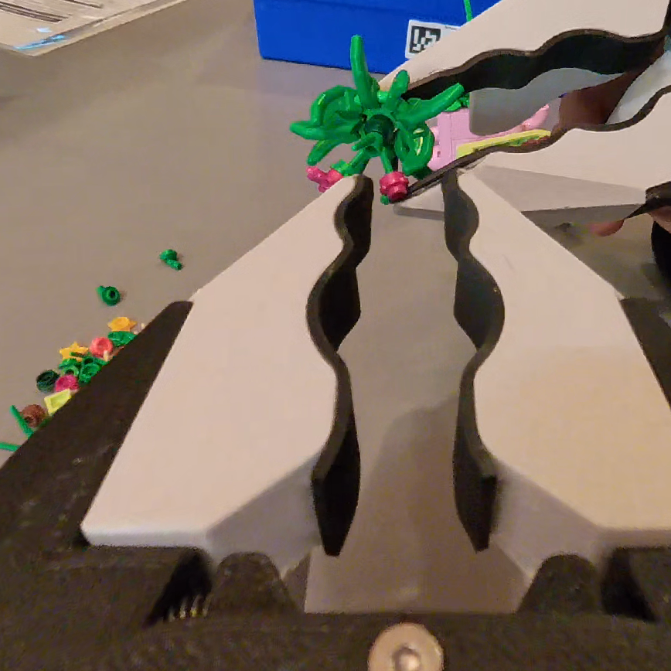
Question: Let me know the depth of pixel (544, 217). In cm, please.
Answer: It's about 15.5 centimeters away.

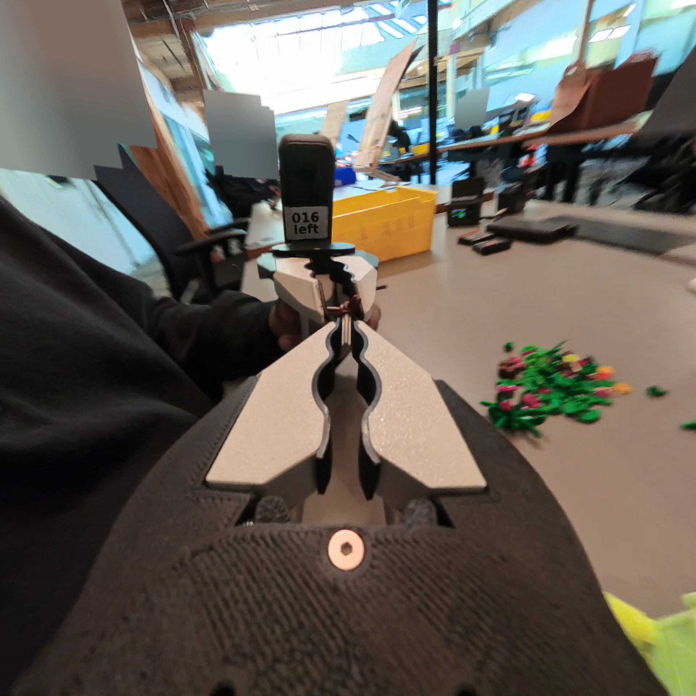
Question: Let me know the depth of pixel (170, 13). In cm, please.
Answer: It's about 425.5 centimeters away.

